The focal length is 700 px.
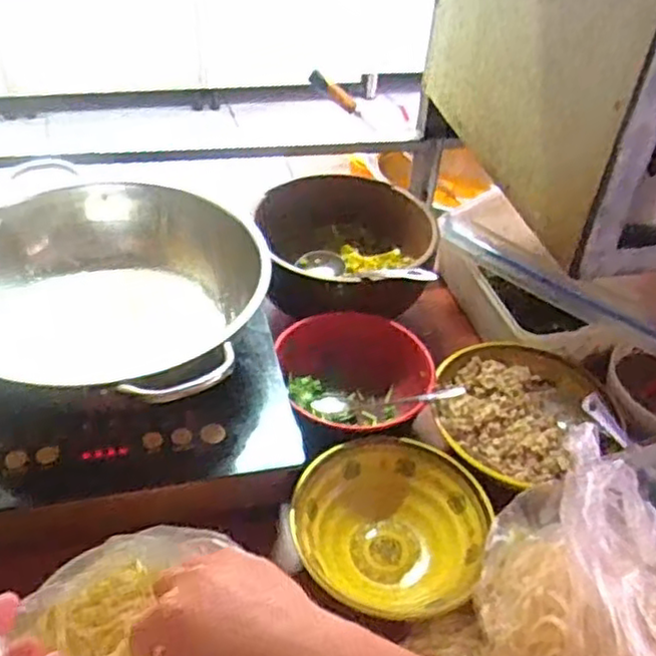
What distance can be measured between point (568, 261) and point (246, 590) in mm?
367

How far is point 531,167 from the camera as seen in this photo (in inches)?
24.08

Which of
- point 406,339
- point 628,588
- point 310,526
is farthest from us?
point 406,339

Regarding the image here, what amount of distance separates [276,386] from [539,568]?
277mm

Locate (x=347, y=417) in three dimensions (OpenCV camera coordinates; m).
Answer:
(0.020, 0.093, 0.720)

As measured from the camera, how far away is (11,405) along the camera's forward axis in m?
0.708

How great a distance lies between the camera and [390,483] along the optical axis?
65.7 cm

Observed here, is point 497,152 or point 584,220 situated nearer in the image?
point 584,220

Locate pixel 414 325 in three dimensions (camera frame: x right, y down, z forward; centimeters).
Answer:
(10.8, -0.3, 86.7)

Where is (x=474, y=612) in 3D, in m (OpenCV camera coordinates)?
(0.113, 0.219, 0.539)

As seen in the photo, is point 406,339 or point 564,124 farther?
point 406,339

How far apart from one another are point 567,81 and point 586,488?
1.058 ft

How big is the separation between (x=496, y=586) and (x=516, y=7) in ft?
1.616

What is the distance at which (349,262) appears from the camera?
82.1cm

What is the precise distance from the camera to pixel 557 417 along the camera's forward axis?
27.59 inches

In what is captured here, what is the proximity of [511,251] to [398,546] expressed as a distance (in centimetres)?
37.4

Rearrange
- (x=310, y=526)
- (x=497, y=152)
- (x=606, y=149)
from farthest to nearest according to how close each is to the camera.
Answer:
1. (x=497, y=152)
2. (x=310, y=526)
3. (x=606, y=149)

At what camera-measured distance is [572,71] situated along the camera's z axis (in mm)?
545

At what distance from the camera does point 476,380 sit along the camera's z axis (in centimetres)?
71.7

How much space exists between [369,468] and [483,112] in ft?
1.212

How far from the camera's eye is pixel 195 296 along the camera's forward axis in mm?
728

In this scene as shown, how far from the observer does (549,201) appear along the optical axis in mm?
590

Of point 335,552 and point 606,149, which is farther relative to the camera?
point 335,552
